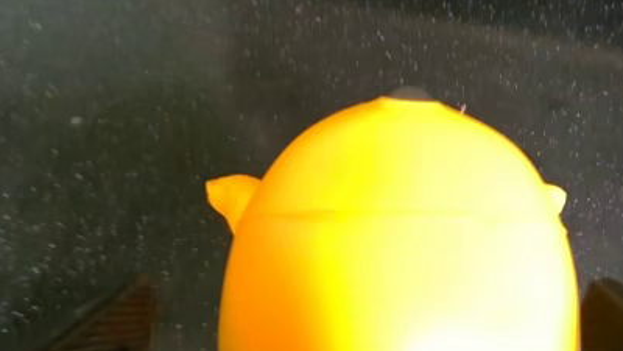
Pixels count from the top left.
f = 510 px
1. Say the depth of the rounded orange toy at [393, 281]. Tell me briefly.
That's 7.7 cm.
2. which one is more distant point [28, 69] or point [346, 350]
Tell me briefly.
Probably point [28, 69].
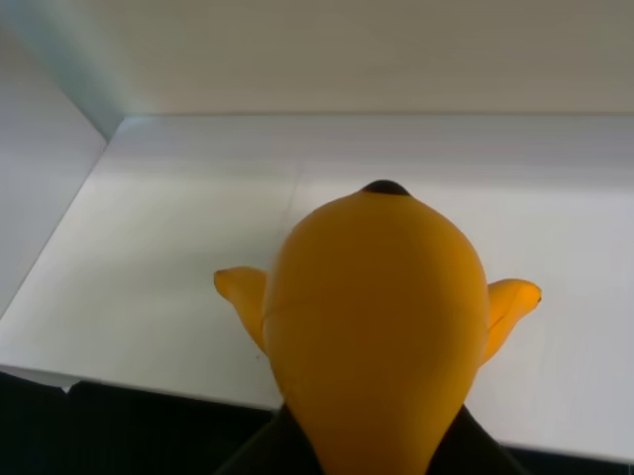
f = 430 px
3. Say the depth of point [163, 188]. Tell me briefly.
That's 29.4 cm.
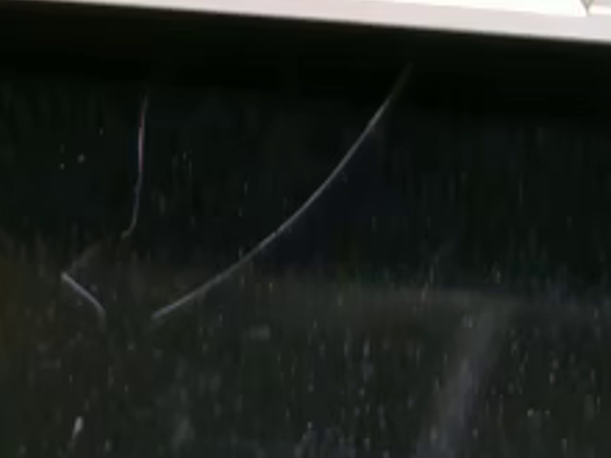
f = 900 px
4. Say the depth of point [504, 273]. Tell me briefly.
That's 36.0 cm.
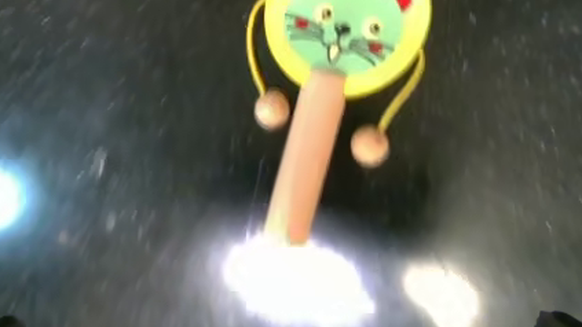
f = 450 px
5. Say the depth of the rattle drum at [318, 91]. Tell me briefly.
That's 13.7 cm.
